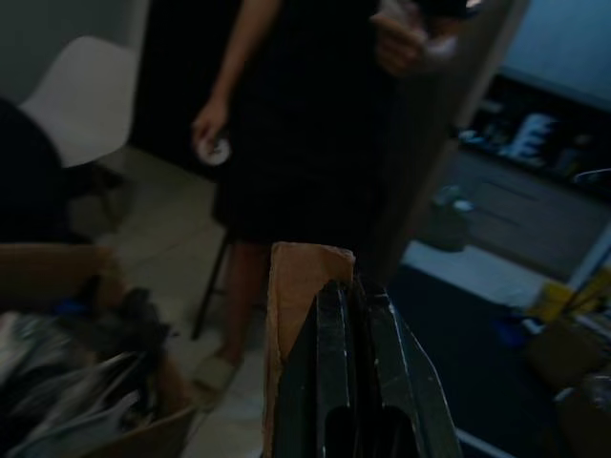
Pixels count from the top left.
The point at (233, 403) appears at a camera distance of 117.3cm.
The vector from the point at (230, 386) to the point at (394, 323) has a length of 126.2cm.
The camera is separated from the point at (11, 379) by 39.3cm.
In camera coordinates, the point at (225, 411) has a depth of 113.9cm.
